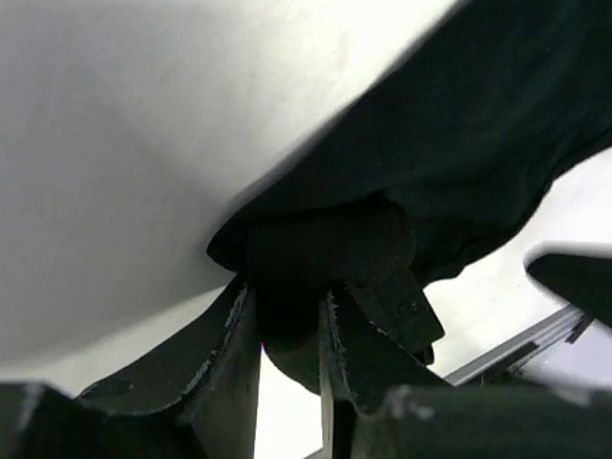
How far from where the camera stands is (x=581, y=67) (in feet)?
0.586

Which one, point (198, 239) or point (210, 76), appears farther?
point (198, 239)

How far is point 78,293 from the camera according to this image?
0.121 metres

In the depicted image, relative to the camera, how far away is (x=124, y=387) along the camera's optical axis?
0.243 feet

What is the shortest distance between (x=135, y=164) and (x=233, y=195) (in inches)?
1.15

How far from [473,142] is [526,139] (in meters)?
0.031

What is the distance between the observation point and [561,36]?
0.522 ft

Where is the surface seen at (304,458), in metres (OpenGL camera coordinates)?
(-0.001, -0.132, -0.327)

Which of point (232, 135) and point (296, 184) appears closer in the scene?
point (232, 135)

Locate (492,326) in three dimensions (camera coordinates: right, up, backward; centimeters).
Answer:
(14.0, -7.2, -41.9)

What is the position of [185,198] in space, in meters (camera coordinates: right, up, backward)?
(-0.026, 0.007, -0.122)

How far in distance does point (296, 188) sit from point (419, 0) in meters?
0.053

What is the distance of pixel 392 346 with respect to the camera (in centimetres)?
9.3

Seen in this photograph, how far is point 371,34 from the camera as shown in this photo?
0.406 feet

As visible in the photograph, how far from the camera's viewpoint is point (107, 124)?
0.318 feet

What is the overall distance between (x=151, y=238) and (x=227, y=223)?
0.79 inches

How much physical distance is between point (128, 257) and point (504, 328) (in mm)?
392

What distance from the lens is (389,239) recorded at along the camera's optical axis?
0.476 ft

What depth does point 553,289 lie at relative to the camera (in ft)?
0.605

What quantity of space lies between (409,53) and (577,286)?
9.6 cm

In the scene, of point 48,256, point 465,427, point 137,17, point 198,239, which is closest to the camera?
point 465,427

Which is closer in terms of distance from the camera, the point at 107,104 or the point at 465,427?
the point at 465,427

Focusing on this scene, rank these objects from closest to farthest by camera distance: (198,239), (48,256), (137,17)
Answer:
(137,17)
(48,256)
(198,239)
